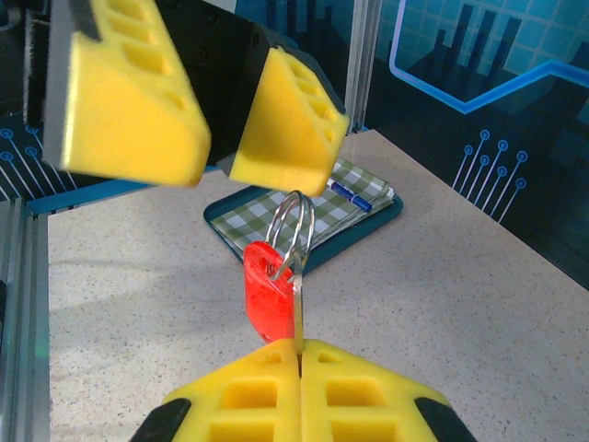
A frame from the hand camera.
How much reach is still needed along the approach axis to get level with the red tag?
14 mm
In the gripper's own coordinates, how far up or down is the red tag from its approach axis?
up by 8 mm
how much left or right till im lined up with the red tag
left by 9 mm
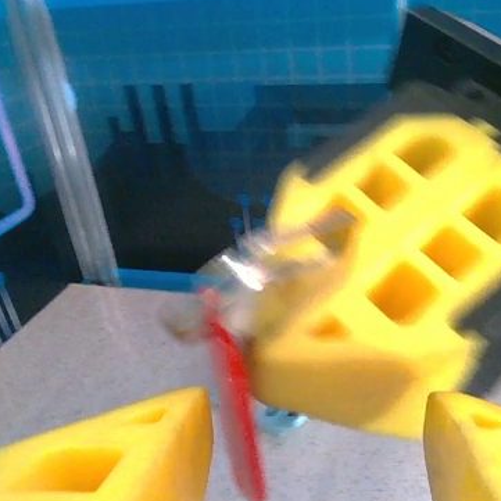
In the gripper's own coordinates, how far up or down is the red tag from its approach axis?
up by 12 mm
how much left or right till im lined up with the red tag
left by 14 mm
